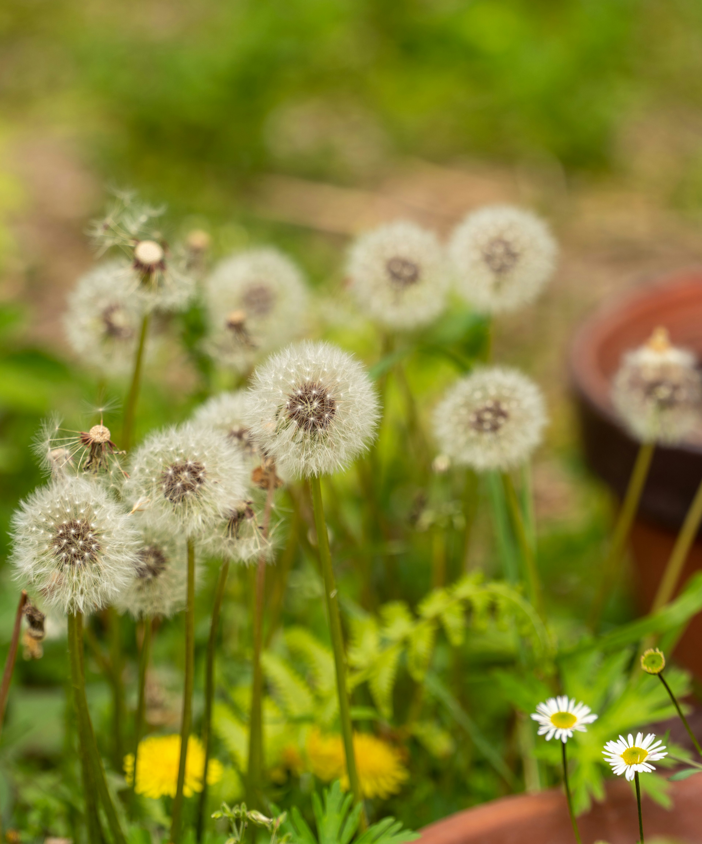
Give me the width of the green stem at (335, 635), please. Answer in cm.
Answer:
0.3 centimeters.
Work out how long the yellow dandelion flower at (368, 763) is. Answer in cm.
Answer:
4.2 centimeters.
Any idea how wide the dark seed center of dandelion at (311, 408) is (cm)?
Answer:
1.6 centimeters.
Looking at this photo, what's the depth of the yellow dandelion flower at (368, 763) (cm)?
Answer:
54.4 centimeters.
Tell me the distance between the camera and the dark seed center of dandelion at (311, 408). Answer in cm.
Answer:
41.9 centimeters.
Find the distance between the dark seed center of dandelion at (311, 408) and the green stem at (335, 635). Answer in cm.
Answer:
7.9 centimeters.
